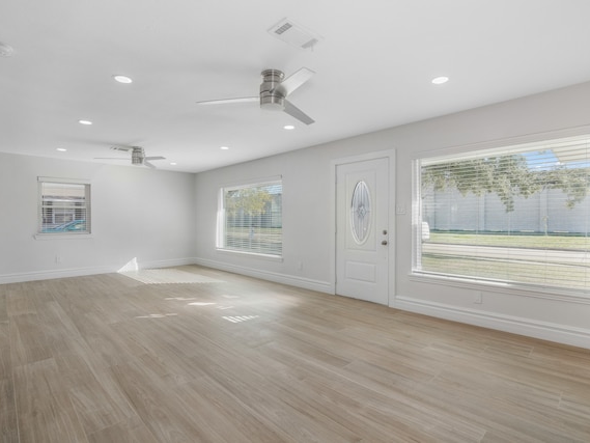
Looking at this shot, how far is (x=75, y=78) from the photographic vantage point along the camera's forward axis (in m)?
2.86

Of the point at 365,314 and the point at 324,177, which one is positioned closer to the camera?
the point at 365,314

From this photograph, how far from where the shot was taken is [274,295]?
517 cm

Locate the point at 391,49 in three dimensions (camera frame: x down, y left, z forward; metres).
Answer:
(-1.30, -0.73, 2.41)

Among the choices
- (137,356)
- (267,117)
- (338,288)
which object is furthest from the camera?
(338,288)

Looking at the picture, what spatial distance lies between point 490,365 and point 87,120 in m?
5.21

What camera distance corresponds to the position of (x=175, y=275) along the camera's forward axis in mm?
6936

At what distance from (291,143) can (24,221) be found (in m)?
5.40

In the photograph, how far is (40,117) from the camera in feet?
12.9

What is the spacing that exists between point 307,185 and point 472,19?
12.5ft

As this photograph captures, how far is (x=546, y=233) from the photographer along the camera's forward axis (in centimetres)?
331

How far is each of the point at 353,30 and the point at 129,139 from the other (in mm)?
4213

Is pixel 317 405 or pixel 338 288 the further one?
pixel 338 288

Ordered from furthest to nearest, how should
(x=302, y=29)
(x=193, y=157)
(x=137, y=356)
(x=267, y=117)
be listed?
(x=193, y=157)
(x=267, y=117)
(x=137, y=356)
(x=302, y=29)

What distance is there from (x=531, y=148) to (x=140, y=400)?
4251 millimetres

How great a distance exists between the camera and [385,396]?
7.31ft

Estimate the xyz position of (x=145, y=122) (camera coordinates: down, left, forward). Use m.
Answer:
(-1.31, 1.98, 4.20)

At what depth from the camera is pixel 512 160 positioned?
11.5 ft

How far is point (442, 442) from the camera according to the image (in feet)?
5.82

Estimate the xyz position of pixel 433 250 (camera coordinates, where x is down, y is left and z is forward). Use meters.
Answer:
(0.38, -1.80, 4.12)

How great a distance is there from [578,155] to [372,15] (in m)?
2.63

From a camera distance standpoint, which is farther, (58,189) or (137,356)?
(58,189)

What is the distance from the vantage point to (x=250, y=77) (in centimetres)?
286
